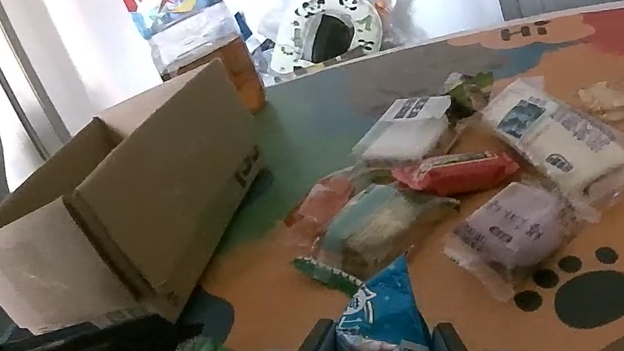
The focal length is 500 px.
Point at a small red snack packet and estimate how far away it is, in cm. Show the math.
Location: (453, 173)
Edges: (403, 183), (518, 163)
Apparent size = √((518 - 403)² + (183 - 163)²) = 117 px
Physical size ≈ 6.7 cm
Distance = focal length · physical size / apparent size = 500 · 6.7 / 117 = 28.6 cm
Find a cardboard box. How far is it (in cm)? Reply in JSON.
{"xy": [112, 231], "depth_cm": 23.2}
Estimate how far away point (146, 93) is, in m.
0.394
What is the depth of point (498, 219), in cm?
22.2
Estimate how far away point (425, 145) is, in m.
0.311
